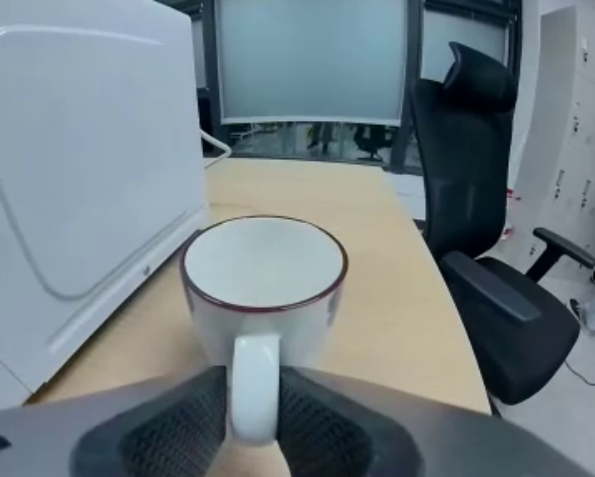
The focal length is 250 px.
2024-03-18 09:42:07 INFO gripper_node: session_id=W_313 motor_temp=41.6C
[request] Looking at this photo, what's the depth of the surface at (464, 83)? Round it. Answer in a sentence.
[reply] The surface at (464, 83) sits 0.6 m from the camera.
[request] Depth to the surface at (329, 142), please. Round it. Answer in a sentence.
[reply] Seen from the camera, the surface at (329, 142) lies at a depth of 2.4 m.
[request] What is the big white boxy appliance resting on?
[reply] The white appliance is on the light wooden table.
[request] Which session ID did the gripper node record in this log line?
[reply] The gripper node recorded session ID W_313.
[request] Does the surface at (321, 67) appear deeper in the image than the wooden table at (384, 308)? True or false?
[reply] true
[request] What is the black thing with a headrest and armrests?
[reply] An office chair
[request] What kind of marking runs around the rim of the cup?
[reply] A thin dark red line
